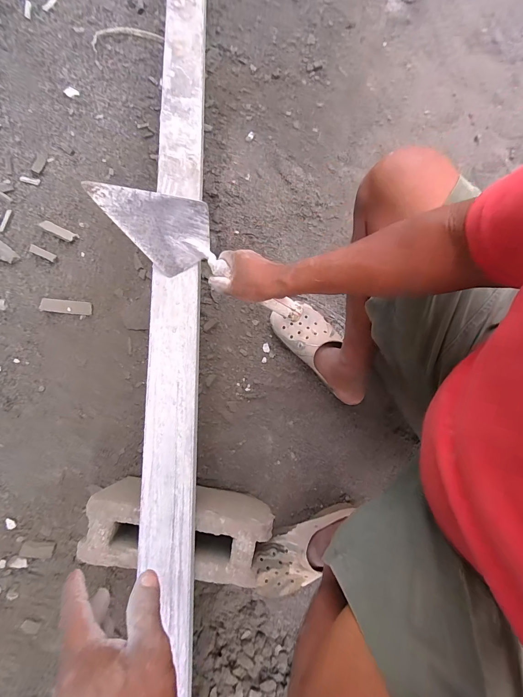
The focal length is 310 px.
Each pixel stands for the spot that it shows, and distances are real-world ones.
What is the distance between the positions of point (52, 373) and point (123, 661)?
654mm

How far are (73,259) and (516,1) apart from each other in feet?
4.743

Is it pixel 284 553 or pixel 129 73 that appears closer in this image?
pixel 284 553

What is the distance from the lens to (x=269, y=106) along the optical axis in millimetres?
885

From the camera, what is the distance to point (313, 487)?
0.691 meters

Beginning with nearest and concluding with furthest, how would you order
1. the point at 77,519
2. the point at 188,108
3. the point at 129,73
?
1. the point at 188,108
2. the point at 77,519
3. the point at 129,73

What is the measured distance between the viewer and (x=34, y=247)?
2.443ft

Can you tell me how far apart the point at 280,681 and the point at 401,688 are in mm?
548

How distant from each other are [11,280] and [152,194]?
0.506 m

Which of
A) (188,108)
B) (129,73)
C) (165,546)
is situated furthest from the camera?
(129,73)

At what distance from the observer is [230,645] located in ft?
2.099

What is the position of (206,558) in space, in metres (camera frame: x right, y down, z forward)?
(-0.087, 0.336, 0.496)

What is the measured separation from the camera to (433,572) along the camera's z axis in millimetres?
331

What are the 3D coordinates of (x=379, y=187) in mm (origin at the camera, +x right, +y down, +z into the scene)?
(160, -218, 421)

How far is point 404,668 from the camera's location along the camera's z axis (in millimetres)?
266

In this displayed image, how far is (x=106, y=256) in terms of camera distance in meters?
0.767

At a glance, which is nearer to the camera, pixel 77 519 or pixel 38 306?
pixel 77 519

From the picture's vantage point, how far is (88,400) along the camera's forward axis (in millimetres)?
702

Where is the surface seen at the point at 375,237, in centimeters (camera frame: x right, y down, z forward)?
(13.6, -13.3, 37.0)

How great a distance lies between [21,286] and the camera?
0.726 m

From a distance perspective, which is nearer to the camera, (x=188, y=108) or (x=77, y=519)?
(x=188, y=108)

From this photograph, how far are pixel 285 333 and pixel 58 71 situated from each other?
3.217ft

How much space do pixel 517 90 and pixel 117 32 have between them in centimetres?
115.1
